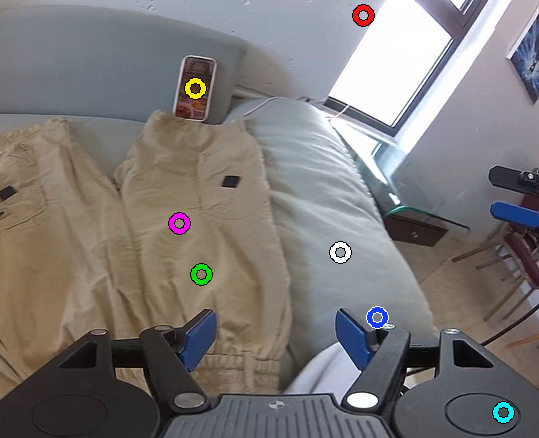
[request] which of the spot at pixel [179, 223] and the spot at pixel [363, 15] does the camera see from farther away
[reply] the spot at pixel [363, 15]
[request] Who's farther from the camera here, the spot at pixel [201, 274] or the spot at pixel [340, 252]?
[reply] the spot at pixel [340, 252]
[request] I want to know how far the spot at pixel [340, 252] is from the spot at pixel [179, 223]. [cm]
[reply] approximately 23.9 cm
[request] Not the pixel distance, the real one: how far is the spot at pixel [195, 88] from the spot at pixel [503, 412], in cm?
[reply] approximately 74.6 cm
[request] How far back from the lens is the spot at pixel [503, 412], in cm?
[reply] approximately 3.9 cm
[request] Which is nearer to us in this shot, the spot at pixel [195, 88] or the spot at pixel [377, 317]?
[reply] the spot at pixel [377, 317]
